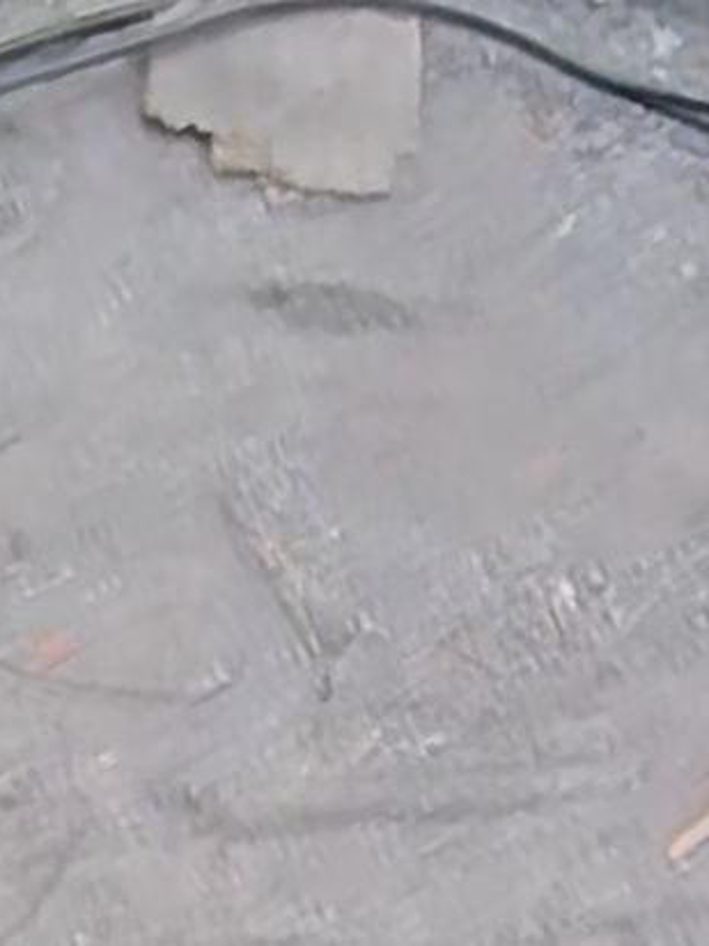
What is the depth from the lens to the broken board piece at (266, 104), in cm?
67.4
